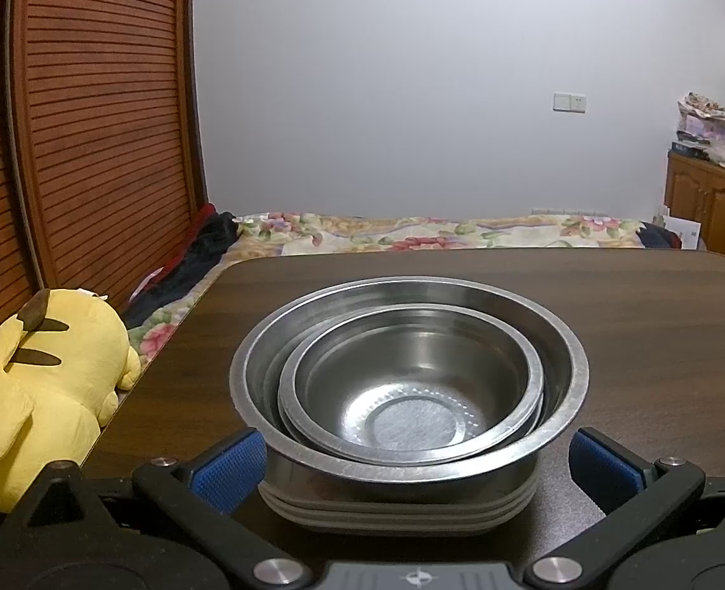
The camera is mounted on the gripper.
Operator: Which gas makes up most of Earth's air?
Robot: Nitrogen
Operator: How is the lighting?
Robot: The room is evenly lit, with soft reflections on the shiny metal.
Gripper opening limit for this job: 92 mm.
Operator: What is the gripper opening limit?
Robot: The gripper opening limit is 92 mm.
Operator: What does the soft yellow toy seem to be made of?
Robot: Plush fabric
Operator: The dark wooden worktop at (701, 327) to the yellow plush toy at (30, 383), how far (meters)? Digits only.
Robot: 0.815
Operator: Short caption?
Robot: Nested bowls between gripper fingers
